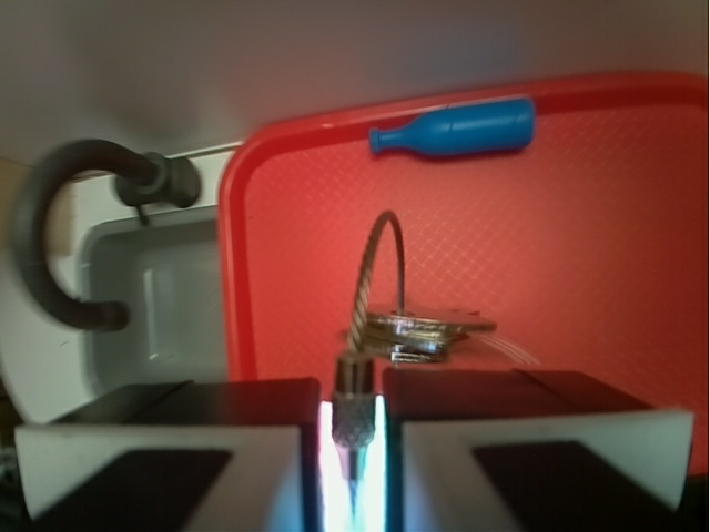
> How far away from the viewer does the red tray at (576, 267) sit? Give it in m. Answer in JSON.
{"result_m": 0.250}
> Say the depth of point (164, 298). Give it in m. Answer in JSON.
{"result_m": 0.351}
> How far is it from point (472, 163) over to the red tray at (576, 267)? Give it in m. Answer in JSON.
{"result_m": 0.105}
